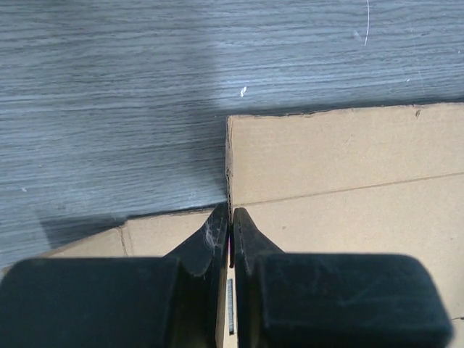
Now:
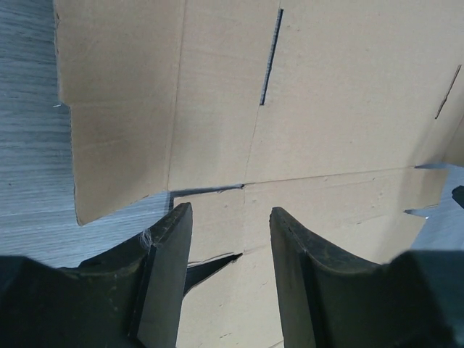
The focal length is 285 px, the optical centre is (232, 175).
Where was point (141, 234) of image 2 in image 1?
on the gripper
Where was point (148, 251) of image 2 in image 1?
on the gripper
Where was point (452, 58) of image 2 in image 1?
out of view
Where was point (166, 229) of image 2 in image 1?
on the gripper
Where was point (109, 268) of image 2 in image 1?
on the gripper
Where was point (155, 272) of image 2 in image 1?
on the gripper
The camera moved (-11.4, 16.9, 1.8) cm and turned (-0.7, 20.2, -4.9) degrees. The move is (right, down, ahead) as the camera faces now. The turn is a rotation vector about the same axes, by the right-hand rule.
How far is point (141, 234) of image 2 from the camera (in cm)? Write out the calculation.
Same point in image 1: it moves with the camera, so can't triangulate
Estimated depth ≈ 10.1 cm
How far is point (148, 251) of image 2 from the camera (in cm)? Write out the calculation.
Same point in image 1: it moves with the camera, so can't triangulate
Estimated depth ≈ 8.5 cm
